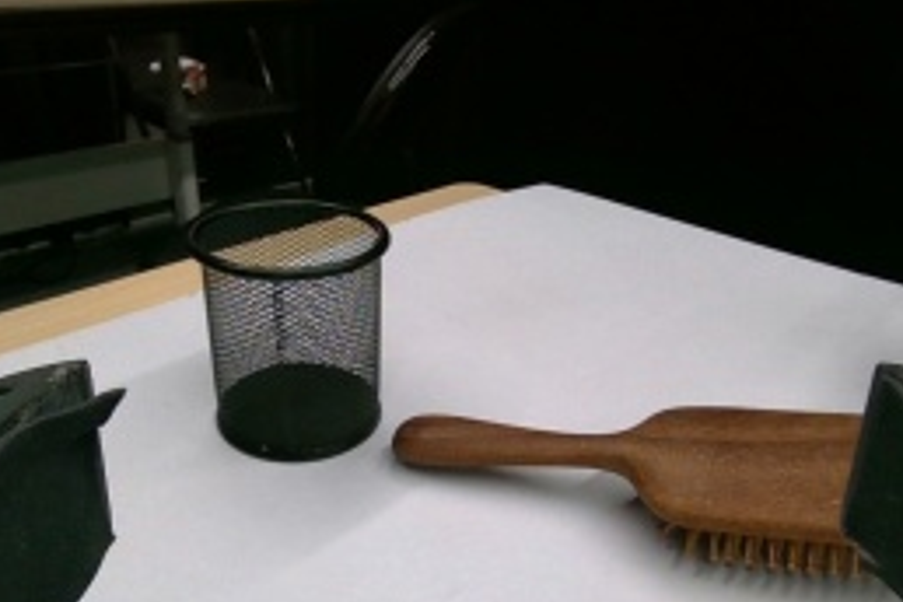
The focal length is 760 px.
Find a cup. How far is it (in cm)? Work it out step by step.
Location: (288, 393)
Edges: (287, 201), (287, 460)
Size in pixels = 460 - 201 = 259 px
True size ≈ 12.7 cm
Distance = focal length × true size / size in pixels = 760 × 12.7 / 259 = 37.3 cm
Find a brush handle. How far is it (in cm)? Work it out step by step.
Location: (439, 439)
Edges: (393, 441), (621, 446)
Size in pixels = √((621 - 393)² + (446 - 441)²) = 228 px
True size ≈ 10.1 cm
Distance = focal length × true size / size in pixels = 760 × 10.1 / 228 = 33.7 cm
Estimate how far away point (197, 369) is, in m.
0.426
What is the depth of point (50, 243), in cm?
207.6
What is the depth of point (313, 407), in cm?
34.9
